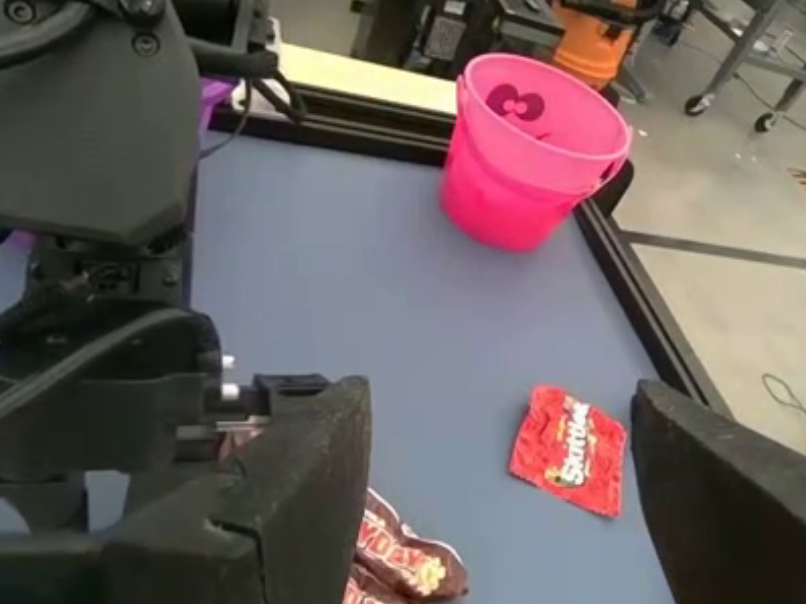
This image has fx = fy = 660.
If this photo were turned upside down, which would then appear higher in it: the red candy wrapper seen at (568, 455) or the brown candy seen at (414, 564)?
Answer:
the brown candy
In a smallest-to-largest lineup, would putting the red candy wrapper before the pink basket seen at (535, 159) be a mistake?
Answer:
no
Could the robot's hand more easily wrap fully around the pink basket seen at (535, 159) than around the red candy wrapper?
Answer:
no
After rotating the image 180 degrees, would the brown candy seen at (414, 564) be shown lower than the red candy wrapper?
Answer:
no
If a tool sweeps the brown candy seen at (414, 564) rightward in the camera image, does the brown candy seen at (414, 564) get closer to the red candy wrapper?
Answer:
yes
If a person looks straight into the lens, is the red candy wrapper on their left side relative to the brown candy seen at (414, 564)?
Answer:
yes
